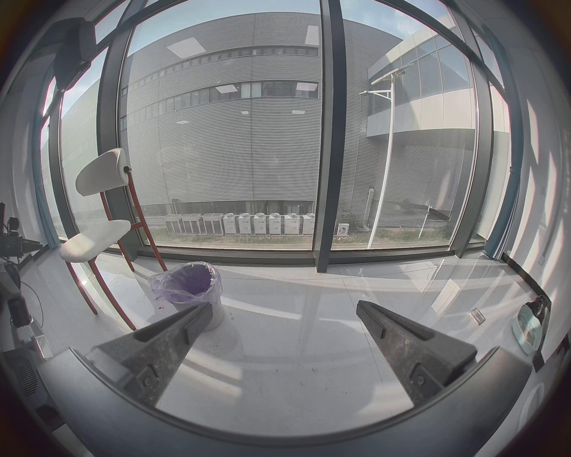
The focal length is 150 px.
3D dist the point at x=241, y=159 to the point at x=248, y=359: 94.9cm
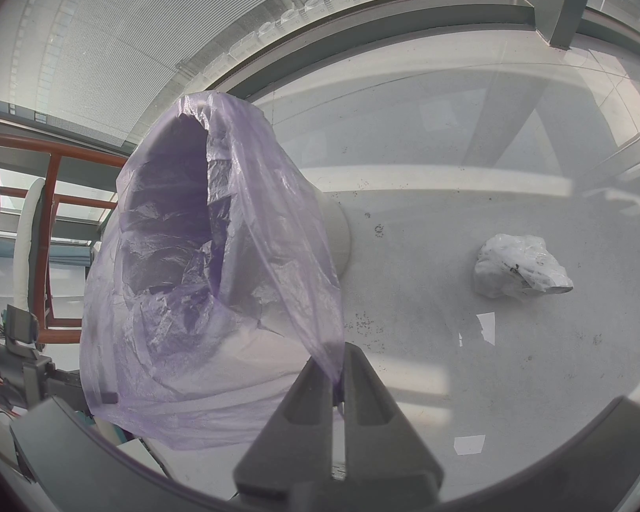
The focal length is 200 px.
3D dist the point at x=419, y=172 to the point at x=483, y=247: 14.1cm
